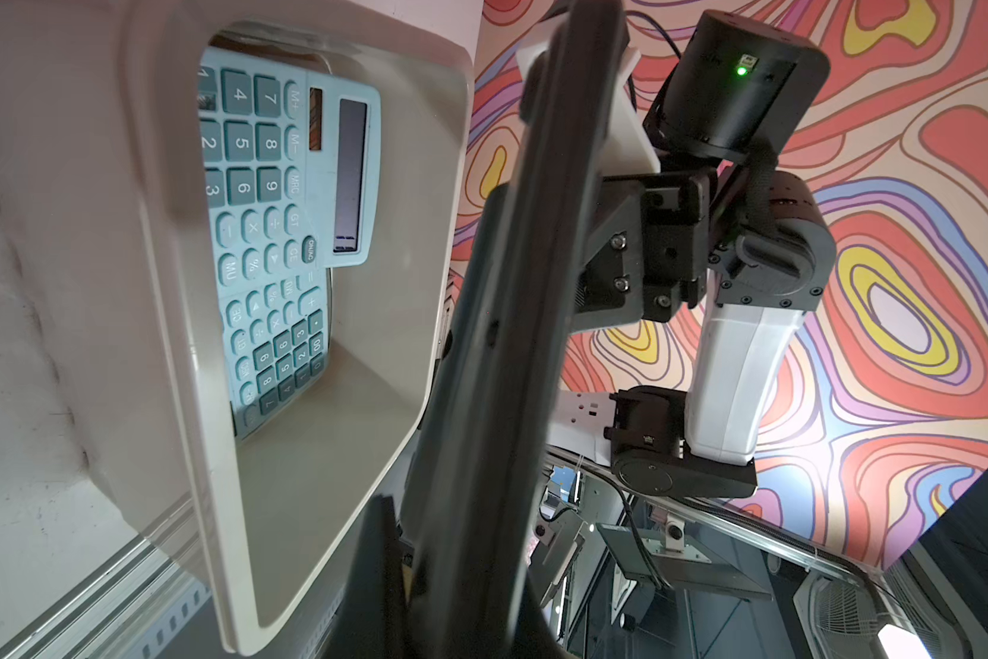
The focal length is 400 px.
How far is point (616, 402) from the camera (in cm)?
45.3
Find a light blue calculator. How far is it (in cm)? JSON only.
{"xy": [289, 122], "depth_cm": 22.6}
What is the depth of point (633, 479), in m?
0.420
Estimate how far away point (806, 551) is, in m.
0.749
